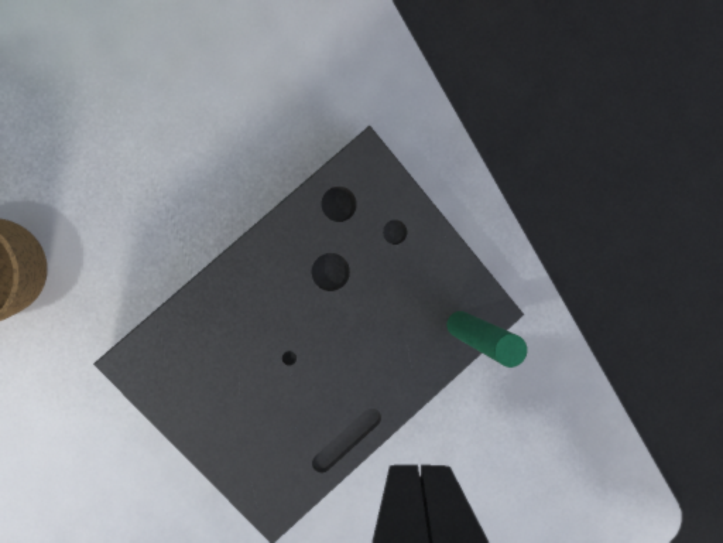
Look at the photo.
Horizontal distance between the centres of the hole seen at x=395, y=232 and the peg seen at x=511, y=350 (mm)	35
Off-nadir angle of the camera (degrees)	10
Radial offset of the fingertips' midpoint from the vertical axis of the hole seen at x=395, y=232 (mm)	49
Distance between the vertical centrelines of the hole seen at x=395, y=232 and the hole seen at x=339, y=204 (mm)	19
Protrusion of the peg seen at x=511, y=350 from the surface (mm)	40
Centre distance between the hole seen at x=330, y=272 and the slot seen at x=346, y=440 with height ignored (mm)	52
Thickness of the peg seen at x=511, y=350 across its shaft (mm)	8
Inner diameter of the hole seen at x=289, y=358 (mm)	4
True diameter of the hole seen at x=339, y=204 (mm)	11
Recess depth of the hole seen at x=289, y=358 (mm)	5
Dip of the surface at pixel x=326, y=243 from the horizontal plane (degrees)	0
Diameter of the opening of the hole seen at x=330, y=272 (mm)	11
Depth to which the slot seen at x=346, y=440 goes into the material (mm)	3
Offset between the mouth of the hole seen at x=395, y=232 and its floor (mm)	5
